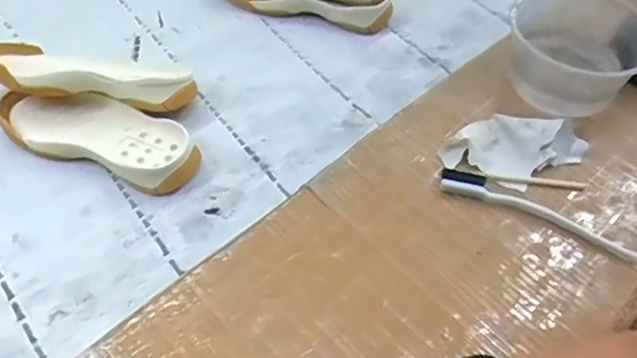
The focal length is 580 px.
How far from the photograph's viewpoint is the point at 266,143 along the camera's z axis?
0.590 m

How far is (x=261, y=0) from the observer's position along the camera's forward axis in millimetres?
720

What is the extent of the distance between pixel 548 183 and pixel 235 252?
0.940 feet

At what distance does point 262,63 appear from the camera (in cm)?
66.9

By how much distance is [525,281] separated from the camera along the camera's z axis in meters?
0.475

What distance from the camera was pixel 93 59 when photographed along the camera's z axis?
658 millimetres

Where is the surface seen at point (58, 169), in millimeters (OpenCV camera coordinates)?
(-253, -9, 566)

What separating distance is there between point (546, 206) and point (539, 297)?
8.7 centimetres

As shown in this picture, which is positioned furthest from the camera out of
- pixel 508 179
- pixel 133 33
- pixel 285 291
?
pixel 133 33

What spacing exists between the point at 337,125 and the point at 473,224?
0.181 m

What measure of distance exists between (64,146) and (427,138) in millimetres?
350

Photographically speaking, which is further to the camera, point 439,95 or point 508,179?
point 439,95

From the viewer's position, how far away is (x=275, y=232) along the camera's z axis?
1.608 feet

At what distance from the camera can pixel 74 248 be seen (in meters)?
0.516

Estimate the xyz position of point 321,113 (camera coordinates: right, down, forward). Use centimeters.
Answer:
(0.3, -7.0, 62.2)

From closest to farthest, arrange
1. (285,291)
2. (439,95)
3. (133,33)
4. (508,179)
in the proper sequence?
1. (285,291)
2. (508,179)
3. (439,95)
4. (133,33)

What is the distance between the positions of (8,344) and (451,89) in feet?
1.508

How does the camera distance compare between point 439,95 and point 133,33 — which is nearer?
point 439,95

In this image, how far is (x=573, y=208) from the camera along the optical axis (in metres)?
0.515

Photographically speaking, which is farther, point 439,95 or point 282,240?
point 439,95

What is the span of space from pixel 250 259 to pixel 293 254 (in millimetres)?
35

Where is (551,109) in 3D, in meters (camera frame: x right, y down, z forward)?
(0.230, -0.069, 0.575)

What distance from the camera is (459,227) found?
19.83 inches
